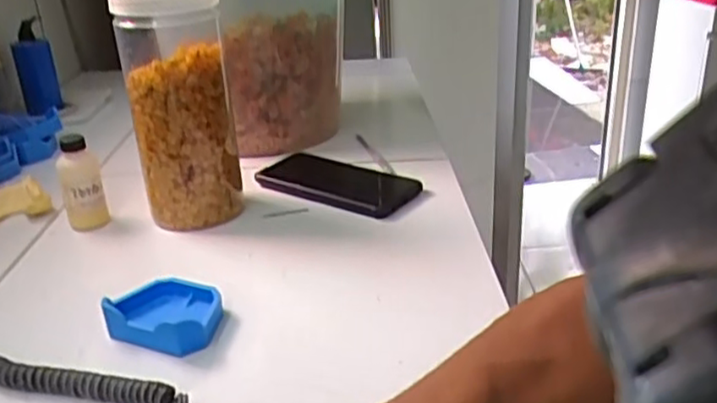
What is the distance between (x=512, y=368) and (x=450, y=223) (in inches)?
12.22

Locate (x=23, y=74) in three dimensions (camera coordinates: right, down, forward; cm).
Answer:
(-46.9, -17.7, 94.3)

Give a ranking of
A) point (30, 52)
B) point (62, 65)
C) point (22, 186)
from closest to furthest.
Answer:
point (22, 186) → point (30, 52) → point (62, 65)

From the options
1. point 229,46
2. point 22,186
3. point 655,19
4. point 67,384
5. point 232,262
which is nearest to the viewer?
point 67,384

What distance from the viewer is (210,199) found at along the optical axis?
1.992ft

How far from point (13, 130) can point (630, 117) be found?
248.0cm

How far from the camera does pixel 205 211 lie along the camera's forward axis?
0.610 meters

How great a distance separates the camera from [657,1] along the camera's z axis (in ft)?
8.364

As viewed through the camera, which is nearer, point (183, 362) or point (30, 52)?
point (183, 362)

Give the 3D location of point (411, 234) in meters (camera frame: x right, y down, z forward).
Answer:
(0.048, 0.030, 0.607)

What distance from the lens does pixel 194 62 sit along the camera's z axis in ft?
1.851

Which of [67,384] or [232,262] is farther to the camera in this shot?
[232,262]

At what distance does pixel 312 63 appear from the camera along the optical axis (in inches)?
30.80

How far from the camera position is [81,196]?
0.612 m

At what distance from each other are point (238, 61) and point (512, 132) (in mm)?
1108

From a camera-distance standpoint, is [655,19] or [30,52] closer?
[30,52]

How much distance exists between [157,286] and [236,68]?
31.9 cm

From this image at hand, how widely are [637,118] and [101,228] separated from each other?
2.548 m

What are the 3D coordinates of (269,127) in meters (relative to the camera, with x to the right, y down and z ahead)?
(-0.102, -0.085, 0.774)

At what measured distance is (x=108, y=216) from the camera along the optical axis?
63.2 centimetres

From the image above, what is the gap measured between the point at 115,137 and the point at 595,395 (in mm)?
826

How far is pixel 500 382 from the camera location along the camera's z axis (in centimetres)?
30.9

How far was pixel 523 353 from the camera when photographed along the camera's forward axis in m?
0.334
